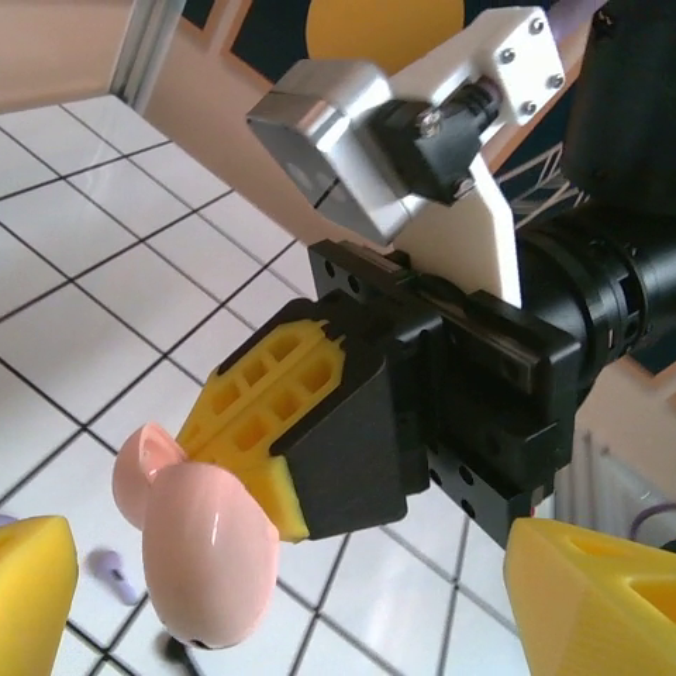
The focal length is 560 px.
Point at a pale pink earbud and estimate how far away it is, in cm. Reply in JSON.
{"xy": [209, 538], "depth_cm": 11.8}
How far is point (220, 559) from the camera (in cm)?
11.9
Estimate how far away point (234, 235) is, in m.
0.623
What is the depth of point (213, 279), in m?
0.552
